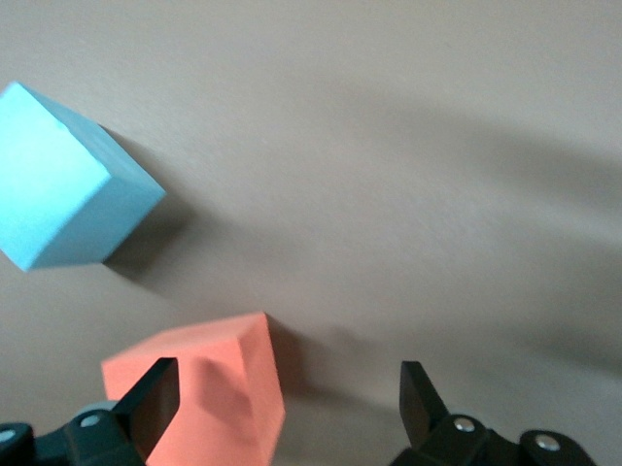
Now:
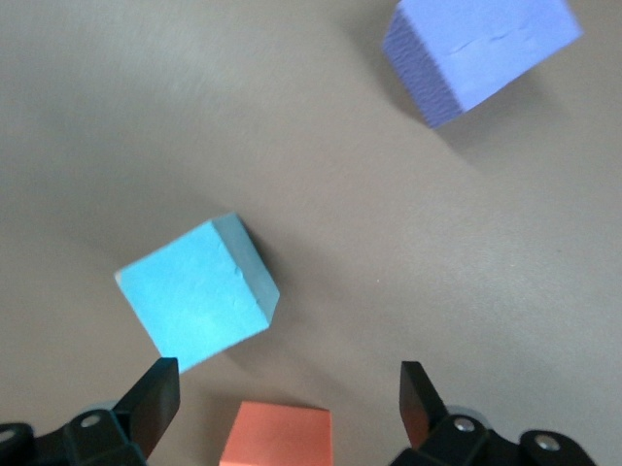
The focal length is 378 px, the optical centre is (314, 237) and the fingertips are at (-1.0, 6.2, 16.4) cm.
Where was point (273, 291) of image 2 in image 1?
[148, 180]
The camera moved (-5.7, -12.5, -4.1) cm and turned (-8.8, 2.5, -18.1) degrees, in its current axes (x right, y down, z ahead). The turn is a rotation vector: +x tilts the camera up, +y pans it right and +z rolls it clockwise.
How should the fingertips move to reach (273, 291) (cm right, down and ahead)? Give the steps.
Same point in image 1: (148, 180)
Lens distortion: small
Corrected for the turn = (148, 180) rotated by (8.8, -2.5, 18.1) degrees = (157, 62)
Disparity in y = 62 - 291 = -229 px
Pixels from centre = 62 - 237 = -175 px
Depth = (focal length × move down - pixels from centre × move ahead) / disparity = (378 × (-12.5) - (-175) × (-4.1)) / (-229) = (-4725 - 717.5) / (-229) = -5442.5 / (-229) = 23.8 cm
Right of the camera = (x - centre x) × depth / focal length = (273 - 314) × 23.8 / 378 = -2.6 cm
Down from the camera = (y - centre y) × depth / focal length = (291 - 237) × 23.8 / 378 = 3.4 cm
Offset = (right, down, depth) - fingertips = (-2.6, 3.4, 23.8) - (-1.0, 6.2, 16.4) = (-1.6, -2.8, 7.4) cm
If I closed now, would that point be between the fingertips? no
